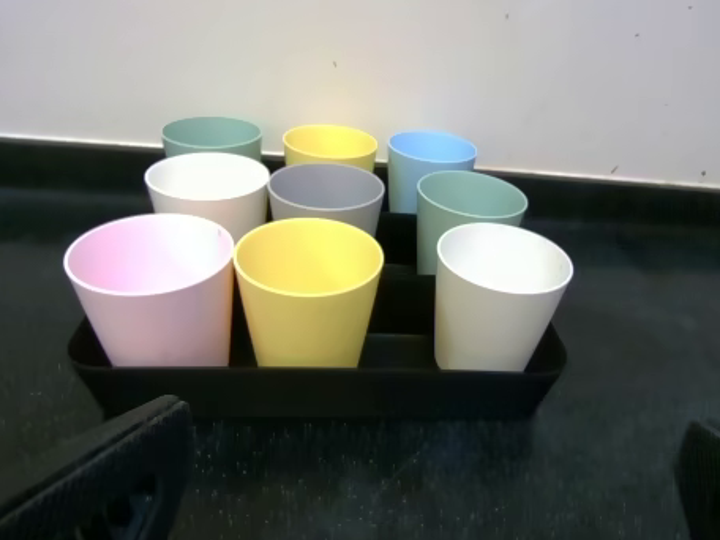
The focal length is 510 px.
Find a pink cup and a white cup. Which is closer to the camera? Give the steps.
Pink cup: at (147, 264), depth ≈ 26.8 cm
White cup: at (506, 270), depth ≈ 30.4 cm
Compare the depths: 26.8 < 30.4
Closer: pink cup
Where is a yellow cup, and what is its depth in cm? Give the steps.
Position in the image: (310, 259)
Edge pixels: (306, 364), (309, 217)
Size in the image = √((309 − 306)² + (364 − 217)²) = 147 px
Real size ≈ 8.1 cm
Depth = focal length × real size / size in the image = 510 × 8.1 / 147 = 28.1 cm
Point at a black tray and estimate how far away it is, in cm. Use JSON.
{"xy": [397, 386], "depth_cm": 26.2}
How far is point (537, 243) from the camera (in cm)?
29.6
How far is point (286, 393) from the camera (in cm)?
26.0
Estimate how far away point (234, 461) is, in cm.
25.1
